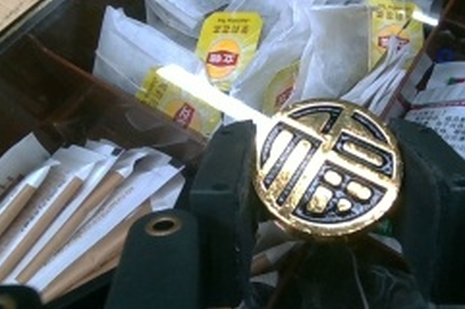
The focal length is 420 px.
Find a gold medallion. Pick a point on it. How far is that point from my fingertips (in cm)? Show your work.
Where the fingertips would meet: at (318, 147), depth ~ 11.2 cm
Gold medallion: at (328, 163), depth ~ 8.7 cm
Ahead = object depth - fingertip depth = 8.7 - 11.2 = -2.5 cm
Right of the fingertips ~ 0.0 cm
Down from the fingertips ~ 0.2 cm
Straight-line distance = sqrt(ahead**2 + right**2 + down**2) = sqrt((-2.5)**2 + 0.0**2 + 0.2**2) = 2.5 cm
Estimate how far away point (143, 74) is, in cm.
15.5
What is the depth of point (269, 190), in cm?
8.5
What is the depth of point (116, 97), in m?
0.144
